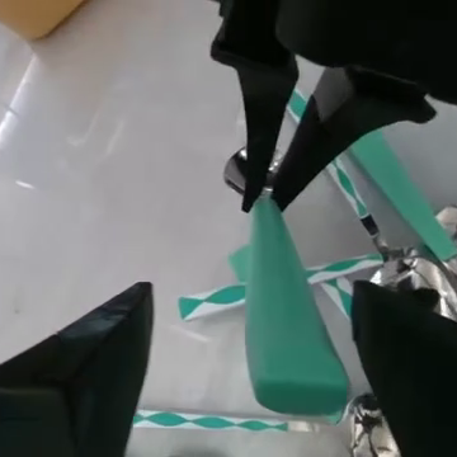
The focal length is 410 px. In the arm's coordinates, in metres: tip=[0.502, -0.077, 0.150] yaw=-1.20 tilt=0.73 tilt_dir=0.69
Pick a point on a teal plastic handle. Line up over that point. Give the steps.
Teal plastic handle: pixel (298, 376)
Going straight down, the gripper lands at: (293, 342)
Error right in the image: about 0.014 m
Error up in the image: about -0.018 m
Image right, in the arm's axes = (cos(yaw), sin(yaw)) = (cos(-1.20), sin(-1.20)) = (0.362, -0.932)
Image up, in the arm's axes = (-sin(yaw), cos(yaw)) = (0.932, 0.362)
Move = error right * image right + error up * image up = 0.014 * (0.362, -0.932) + (-0.018) * (0.932, 0.362) = (-0.012, -0.020) m
Target = tip + move = (0.502, -0.077) + (-0.012, -0.020) = (0.490, -0.097) m
Distance to move = sqrt((-0.012)^2 + (-0.020)^2) = 0.023 m
Lined up to begin with (within 0.02 m)? 0.023 >= 0.02, so no
